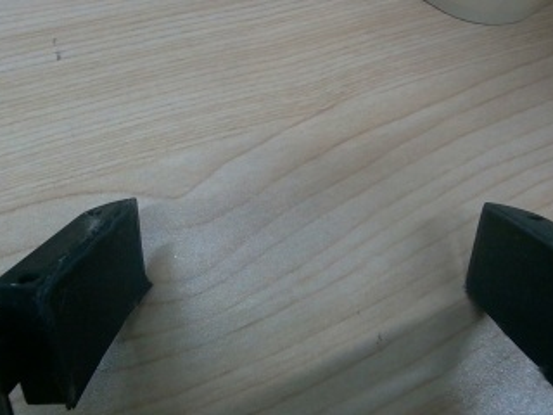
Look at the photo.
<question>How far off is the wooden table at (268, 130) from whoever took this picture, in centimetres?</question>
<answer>12.0 cm.</answer>
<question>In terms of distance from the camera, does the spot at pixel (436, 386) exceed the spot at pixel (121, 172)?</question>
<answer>No.</answer>
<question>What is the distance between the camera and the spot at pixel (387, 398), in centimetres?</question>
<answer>8.8 cm.</answer>
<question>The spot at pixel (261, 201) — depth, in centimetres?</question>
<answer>10.9 cm.</answer>
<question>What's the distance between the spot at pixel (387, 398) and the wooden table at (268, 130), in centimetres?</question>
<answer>8.2 cm.</answer>
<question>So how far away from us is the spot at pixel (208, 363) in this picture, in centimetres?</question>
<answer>9.1 cm.</answer>
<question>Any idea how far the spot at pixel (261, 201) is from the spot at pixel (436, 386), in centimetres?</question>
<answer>6.4 cm.</answer>
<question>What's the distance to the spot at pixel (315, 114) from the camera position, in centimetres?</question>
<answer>12.3 cm.</answer>
